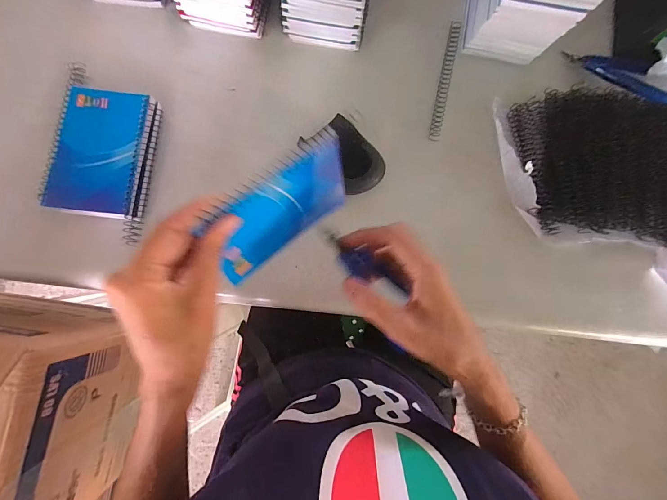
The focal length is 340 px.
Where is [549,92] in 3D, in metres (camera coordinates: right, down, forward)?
(0.249, -0.182, 0.388)

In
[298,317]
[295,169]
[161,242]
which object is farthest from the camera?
[298,317]

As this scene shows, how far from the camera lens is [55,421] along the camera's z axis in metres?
0.340

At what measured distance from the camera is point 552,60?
1.297ft

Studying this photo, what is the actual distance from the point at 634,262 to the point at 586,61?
236mm

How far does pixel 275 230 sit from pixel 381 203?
13.9 centimetres

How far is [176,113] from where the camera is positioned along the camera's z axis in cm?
37.6

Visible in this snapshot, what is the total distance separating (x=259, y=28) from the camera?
0.384 m

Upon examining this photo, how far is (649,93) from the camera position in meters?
0.367

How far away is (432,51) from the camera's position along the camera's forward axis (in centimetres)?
40.1

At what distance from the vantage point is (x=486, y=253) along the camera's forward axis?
37.3 centimetres

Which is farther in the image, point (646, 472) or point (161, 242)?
point (646, 472)

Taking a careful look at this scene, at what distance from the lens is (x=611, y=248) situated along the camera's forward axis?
370 millimetres

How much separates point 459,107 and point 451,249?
0.164m

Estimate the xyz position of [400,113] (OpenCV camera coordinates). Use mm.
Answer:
(77, -157, 388)

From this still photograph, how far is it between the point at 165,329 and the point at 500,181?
365 millimetres

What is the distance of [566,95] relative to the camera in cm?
38.3

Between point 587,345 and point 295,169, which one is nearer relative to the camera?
point 295,169

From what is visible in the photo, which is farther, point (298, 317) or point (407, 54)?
point (298, 317)

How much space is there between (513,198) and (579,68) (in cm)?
17.1

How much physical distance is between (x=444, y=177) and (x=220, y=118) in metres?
0.260

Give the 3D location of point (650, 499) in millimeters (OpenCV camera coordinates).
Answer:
(1015, 800, 1076)

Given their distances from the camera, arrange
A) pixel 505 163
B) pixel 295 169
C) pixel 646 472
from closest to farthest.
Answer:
pixel 295 169
pixel 505 163
pixel 646 472
